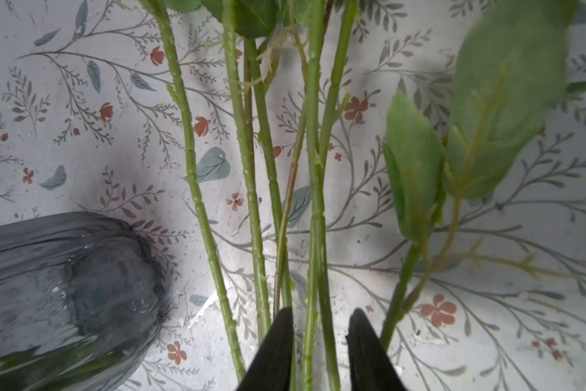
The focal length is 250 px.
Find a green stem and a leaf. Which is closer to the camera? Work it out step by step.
Green stem: pixel (243, 123), depth: about 13.6 cm
Leaf: pixel (93, 70), depth: about 17.7 cm
Compare the depths: 13.6 < 17.7
Closer: green stem
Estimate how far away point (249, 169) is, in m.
0.143
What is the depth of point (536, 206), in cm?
11.7
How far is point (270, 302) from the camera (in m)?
0.146
